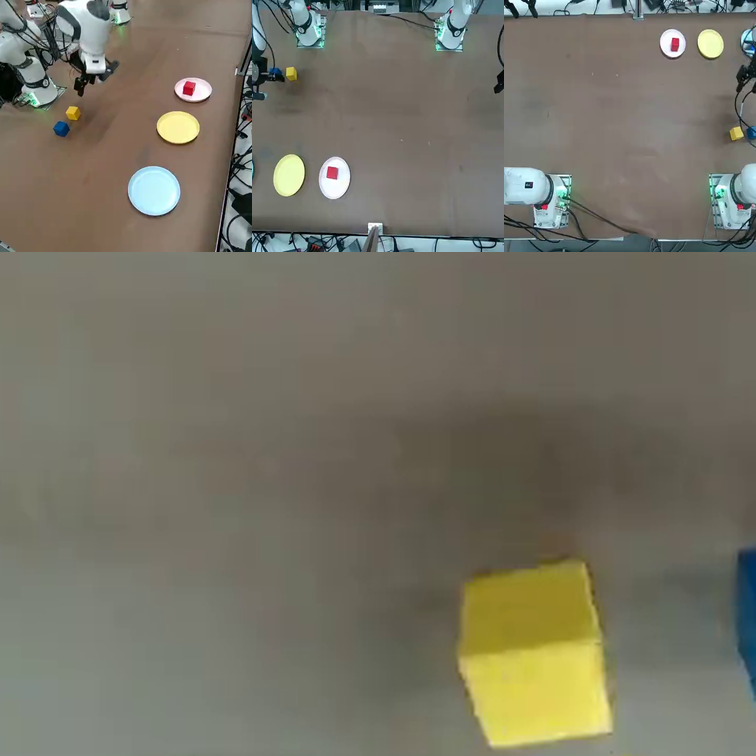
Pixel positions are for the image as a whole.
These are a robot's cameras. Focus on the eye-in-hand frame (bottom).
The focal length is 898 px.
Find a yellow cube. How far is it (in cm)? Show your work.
Position in the image: (530, 650)
Edge pixels: (519, 571), (543, 742)
Apparent size = √((543 − 519)² + (742 − 571)²) = 173 px
Real size ≈ 6.8 cm
Depth = focal length × real size / apparent size = 898 × 6.8 / 173 = 35.3 cm
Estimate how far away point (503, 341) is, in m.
0.31
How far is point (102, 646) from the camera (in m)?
0.39
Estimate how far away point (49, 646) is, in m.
0.39
